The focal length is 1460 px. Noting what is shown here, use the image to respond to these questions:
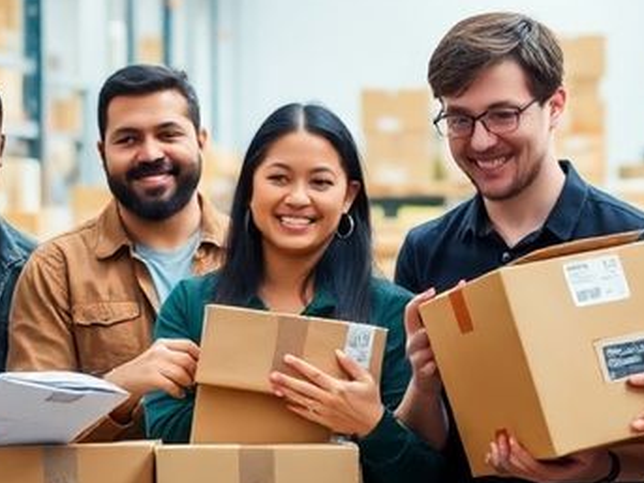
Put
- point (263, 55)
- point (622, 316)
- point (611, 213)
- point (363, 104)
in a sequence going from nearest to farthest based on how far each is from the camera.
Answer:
point (622, 316)
point (611, 213)
point (363, 104)
point (263, 55)

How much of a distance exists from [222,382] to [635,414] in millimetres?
594

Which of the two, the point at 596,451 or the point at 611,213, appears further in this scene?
the point at 611,213

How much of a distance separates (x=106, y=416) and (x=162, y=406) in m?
0.13

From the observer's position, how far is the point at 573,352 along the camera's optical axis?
74.9 inches

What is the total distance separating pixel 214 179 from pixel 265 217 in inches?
408

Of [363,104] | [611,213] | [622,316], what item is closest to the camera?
[622,316]

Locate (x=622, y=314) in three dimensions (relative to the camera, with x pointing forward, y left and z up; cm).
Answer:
(192, -39, -10)

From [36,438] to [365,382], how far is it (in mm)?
490

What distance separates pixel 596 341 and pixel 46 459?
2.70ft

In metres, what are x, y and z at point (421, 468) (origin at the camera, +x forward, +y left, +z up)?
(2.16, -0.15, -0.33)

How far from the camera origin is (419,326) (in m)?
2.20

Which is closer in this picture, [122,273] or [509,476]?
[509,476]

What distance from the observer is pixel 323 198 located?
2.29 m

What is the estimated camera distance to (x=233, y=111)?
65.5 feet

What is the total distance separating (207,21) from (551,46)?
17749 mm

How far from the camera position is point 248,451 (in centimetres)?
213

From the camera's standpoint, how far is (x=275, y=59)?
776 inches

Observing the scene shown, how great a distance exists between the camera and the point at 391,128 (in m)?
11.4

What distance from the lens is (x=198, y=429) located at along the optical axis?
2187 millimetres

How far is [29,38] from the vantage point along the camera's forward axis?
10972mm

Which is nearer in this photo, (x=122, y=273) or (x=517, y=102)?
(x=517, y=102)

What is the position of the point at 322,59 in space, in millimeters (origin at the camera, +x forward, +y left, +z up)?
(19534, 1, 2444)
